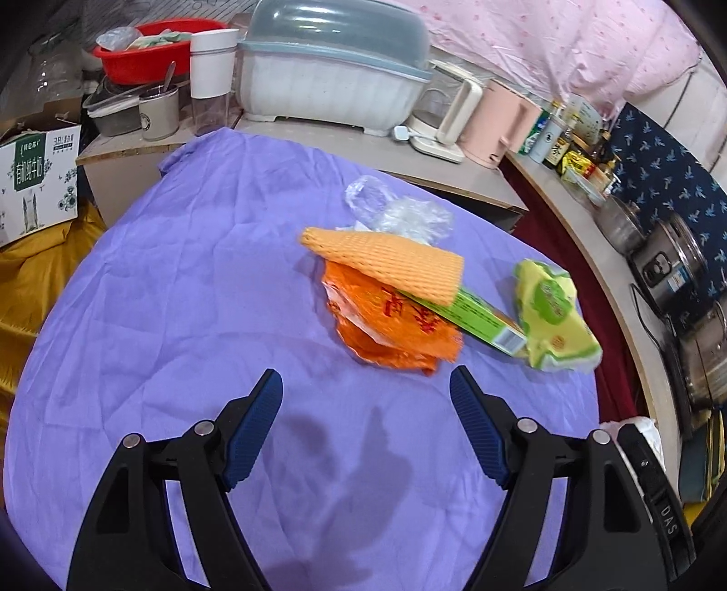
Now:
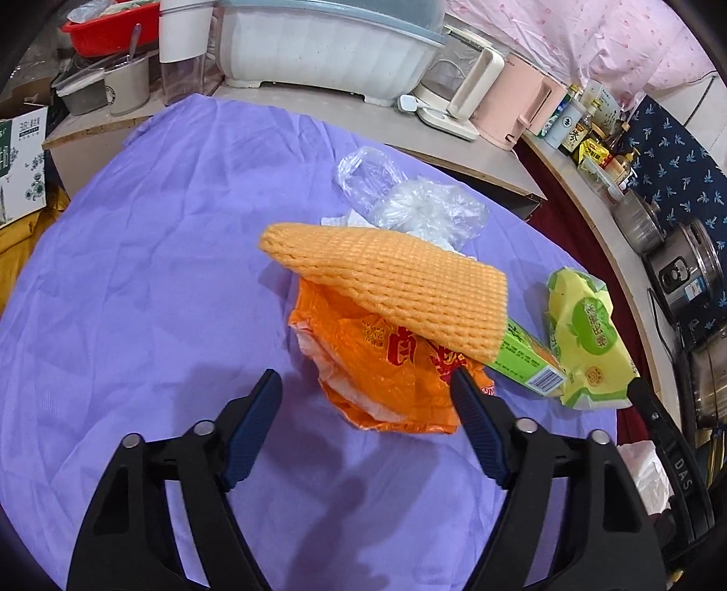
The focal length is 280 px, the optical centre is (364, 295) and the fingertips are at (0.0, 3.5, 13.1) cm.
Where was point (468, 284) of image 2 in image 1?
[433, 261]
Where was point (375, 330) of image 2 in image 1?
[375, 297]
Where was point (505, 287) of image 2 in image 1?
[461, 265]
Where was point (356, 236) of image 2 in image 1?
[361, 235]
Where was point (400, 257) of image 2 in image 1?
[389, 246]
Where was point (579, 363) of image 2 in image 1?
[544, 334]
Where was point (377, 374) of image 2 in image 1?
[377, 320]
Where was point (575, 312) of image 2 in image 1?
[535, 292]
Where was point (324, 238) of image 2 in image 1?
[340, 236]
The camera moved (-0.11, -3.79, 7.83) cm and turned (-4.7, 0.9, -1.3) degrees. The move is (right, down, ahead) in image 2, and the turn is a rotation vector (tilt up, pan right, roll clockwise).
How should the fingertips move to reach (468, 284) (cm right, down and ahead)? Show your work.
Same point in image 1: (433, 261)
Lens distortion: small
Without the rotation = (433, 261) rotated by (4.7, -0.9, 1.3) degrees = (430, 239)
Disparity in y = 239 − 284 = -45 px
Pixels from centre = 239 − 295 = -56 px
Depth = (focal length × move down − pixels from centre × move ahead) ÷ disparity = (280 × (-3.79) − (-56) × 7.83) ÷ (-45) = (-1061.2 − (-438.48)) ÷ (-45) = -622.72 ÷ (-45) = 13.8 cm
Right of the camera ≈ 5.4 cm
Down from the camera ≈ -0.6 cm
Offset = (right, down, depth) − fingertips = (5.4, -0.6, 13.8) − (0.0, 3.5, 13.1) = (5.4, -4.1, 0.7) cm
Is that point where the fingertips would close? no
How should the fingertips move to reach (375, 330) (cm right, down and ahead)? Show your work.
Same point in image 1: (375, 297)
Lens distortion: small
Without the rotation = (375, 297) rotated by (4.7, -0.9, 1.3) degrees = (371, 274)
Disparity in y = 274 − 330 = -56 px
Pixels from centre = 274 − 295 = -21 px
Depth = (focal length × move down − pixels from centre × move ahead) ÷ disparity = (280 × (-3.79) − (-21) × 7.83) ÷ (-56) = (-1061.2 − (-164.43)) ÷ (-56) = -896.77 ÷ (-56) = 16.0 cm
Right of the camera = (x − centre x) × depth ÷ focal length = (375 − 364) × 16.0 ÷ 280 = 0.6 cm
Down from the camera = (y − centre y) × depth ÷ focal length = (330 − 295) × 16.0 ÷ 280 = 2.0 cm
Offset = (right, down, depth) − fingertips = (0.6, 2.0, 16.0) − (0.0, 3.5, 13.1) = (0.6, -1.5, 2.9) cm
Is that point where the fingertips would close? no
